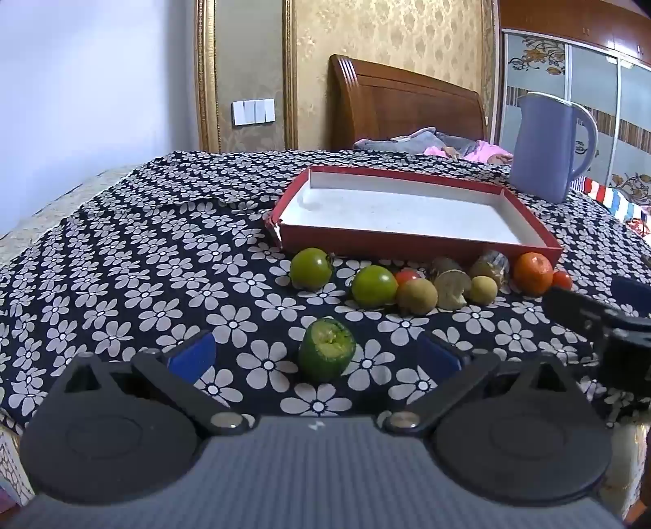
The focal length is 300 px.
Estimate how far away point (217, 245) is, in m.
0.313
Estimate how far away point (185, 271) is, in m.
0.271
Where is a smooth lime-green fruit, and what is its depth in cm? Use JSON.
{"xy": [374, 287], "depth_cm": 22.0}
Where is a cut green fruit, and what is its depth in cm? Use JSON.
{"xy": [326, 351], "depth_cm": 15.9}
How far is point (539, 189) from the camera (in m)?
0.502
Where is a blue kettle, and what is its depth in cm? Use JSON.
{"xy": [543, 155], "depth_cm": 47.6}
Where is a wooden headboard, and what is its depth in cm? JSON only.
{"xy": [378, 101], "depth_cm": 131.5}
